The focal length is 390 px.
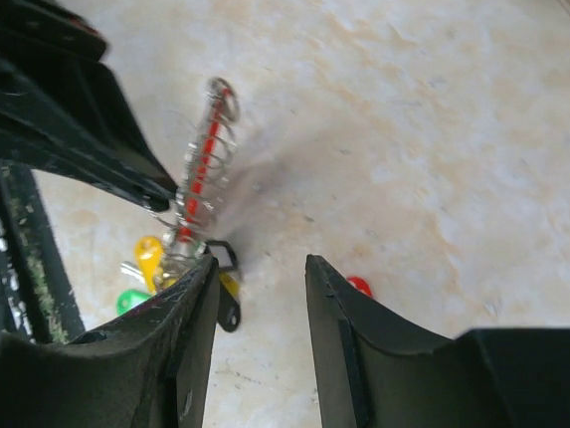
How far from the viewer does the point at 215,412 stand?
0.864 feet

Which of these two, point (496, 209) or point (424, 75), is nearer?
point (496, 209)

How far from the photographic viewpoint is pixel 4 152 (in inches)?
5.77

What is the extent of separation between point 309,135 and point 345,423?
22.6 centimetres

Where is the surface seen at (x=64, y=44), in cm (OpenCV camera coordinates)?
(-9.8, -7.5, 16.8)

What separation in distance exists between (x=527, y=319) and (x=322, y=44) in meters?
0.232

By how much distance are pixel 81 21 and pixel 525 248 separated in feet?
0.925

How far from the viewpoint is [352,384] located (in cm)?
7.2

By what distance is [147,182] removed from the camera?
170mm

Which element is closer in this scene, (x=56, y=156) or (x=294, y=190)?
(x=56, y=156)

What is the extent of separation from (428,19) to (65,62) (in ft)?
0.793

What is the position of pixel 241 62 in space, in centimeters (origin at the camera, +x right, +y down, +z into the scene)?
(-3.4, -11.7, 29.8)

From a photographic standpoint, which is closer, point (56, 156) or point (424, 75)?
point (56, 156)

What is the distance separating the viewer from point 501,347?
1.37 inches

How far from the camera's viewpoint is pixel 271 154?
0.284 m

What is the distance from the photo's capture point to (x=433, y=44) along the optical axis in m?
0.277

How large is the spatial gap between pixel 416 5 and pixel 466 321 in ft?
0.735

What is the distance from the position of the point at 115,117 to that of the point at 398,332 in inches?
6.74

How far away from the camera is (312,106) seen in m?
0.284

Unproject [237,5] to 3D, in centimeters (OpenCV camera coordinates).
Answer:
(-3.8, -16.7, 30.6)

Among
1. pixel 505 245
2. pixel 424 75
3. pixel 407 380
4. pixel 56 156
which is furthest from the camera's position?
pixel 424 75

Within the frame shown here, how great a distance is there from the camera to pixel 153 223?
29.0 cm

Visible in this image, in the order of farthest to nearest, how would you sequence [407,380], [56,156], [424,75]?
[424,75], [56,156], [407,380]
